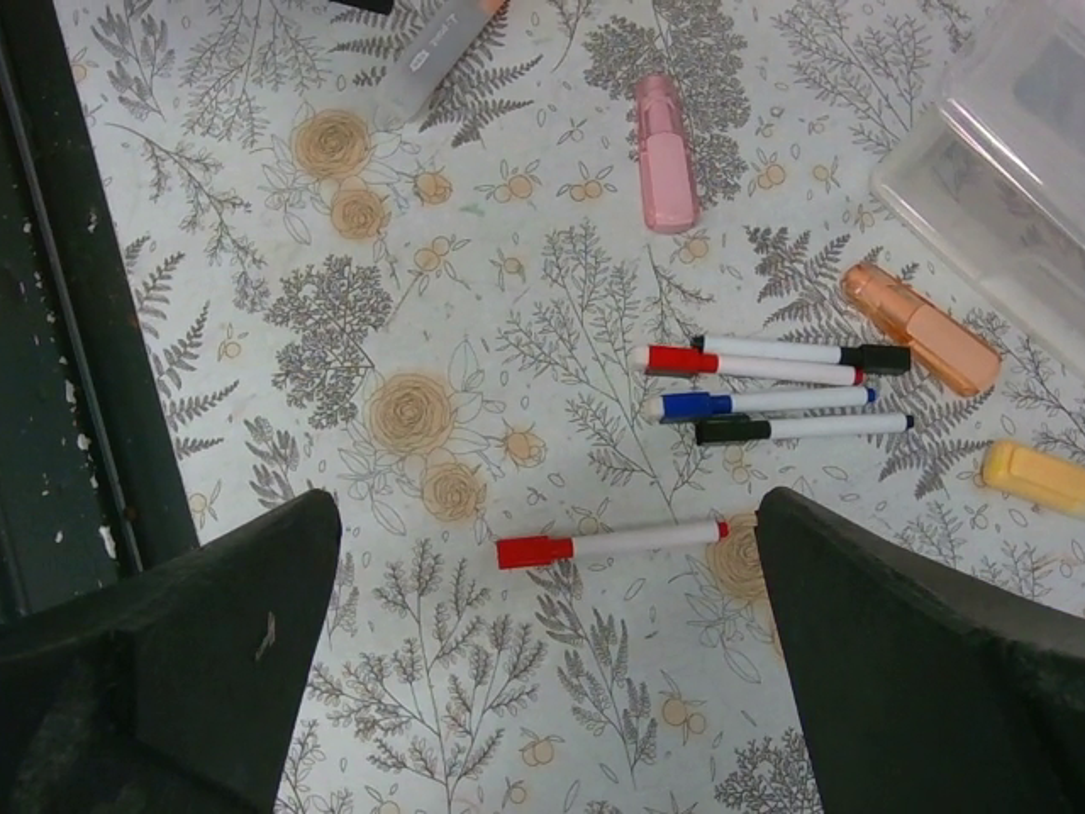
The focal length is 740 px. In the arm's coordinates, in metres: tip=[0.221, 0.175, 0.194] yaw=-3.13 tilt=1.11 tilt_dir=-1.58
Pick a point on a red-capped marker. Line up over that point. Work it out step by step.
Red-capped marker: at (526, 551)
Spot straight below the gripper: (537, 552)
Gap right in the picture ≈ -0.004 m
Gap up in the picture ≈ 0.000 m
Picture right, in the arm's axes = (cos(yaw), sin(yaw)) = (cos(-3.13), sin(-3.13)) = (-1.000, -0.012)
Picture up, in the arm's axes = (-sin(yaw), cos(yaw)) = (0.012, -1.000)
Move = gap right * picture right + gap up * picture up = -0.004 * (-1.000, -0.012) + 0.000 * (0.012, -1.000) = (0.004, 0.000) m
Target = tip + move = (0.221, 0.175) + (0.004, 0.000) = (0.225, 0.175) m
Length of the move = sqrt(0.004^2 + 0.000^2) = 0.004 m
Lined up already (within 0.02 m)? 0.004 < 0.02, so yes
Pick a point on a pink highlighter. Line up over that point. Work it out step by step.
Pink highlighter: at (667, 170)
Spot straight below the gripper: (537, 552)
Gap right in the picture ≈ 0.065 m
Gap up in the picture ≈ 0.184 m
Picture right, in the arm's axes = (cos(yaw), sin(yaw)) = (cos(-3.13), sin(-3.13)) = (-1.000, -0.012)
Picture up, in the arm's axes = (-sin(yaw), cos(yaw)) = (0.012, -1.000)
Move = gap right * picture right + gap up * picture up = 0.065 * (-1.000, -0.012) + 0.184 * (0.012, -1.000) = (-0.063, -0.185) m
Target = tip + move = (0.221, 0.175) + (-0.063, -0.185) = (0.158, -0.010) m
Length of the move = sqrt((-0.063)^2 + (-0.185)^2) = 0.195 m
Lined up already (within 0.02 m)? 0.195 >= 0.02, so no
